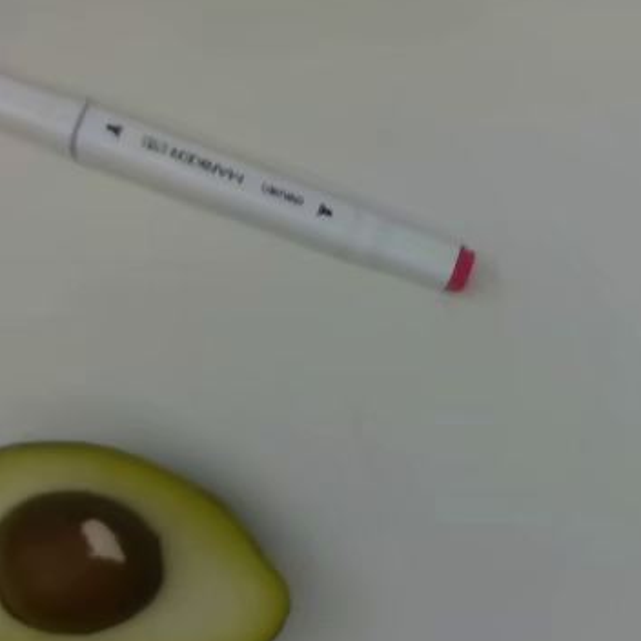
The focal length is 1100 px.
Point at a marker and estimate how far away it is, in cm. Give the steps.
Position in the image: (208, 175)
Edges: (199, 203), (219, 152)
Size in pixels = √((219 - 199)² + (203 - 152)²) = 55 px
True size ≈ 1.7 cm
Depth = focal length × true size / size in pixels = 1100 × 1.7 / 55 = 34.0 cm
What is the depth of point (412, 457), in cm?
32.9
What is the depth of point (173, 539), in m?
0.276
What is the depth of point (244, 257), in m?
0.331
